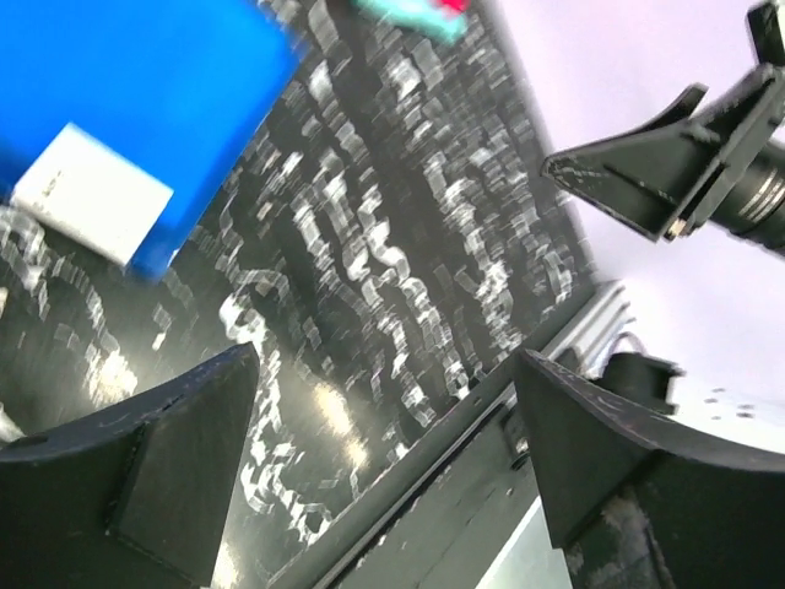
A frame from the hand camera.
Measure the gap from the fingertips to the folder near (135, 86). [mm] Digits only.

328

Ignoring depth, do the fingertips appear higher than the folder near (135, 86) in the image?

no

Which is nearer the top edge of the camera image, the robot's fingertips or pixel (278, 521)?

the robot's fingertips

